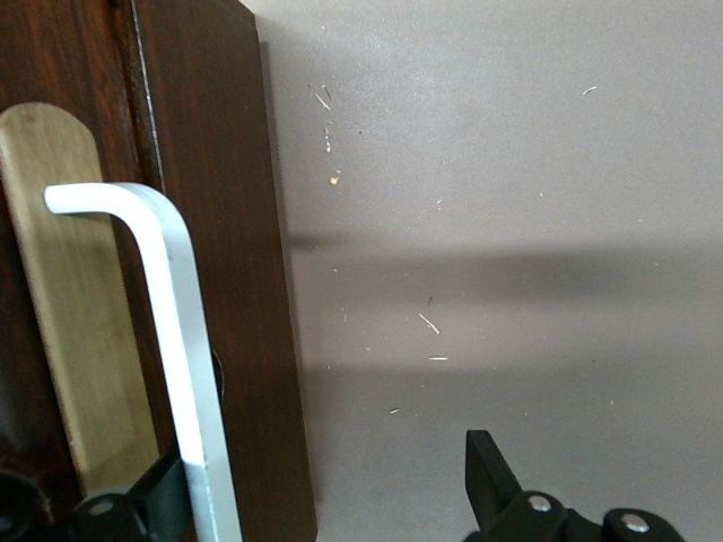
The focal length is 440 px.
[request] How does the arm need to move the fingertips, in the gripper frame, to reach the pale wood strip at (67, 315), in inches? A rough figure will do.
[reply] left by 3, up by 2, back by 2
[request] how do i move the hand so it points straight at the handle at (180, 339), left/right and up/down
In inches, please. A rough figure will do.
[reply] left by 1, up by 2
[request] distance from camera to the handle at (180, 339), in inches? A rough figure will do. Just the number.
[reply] 4
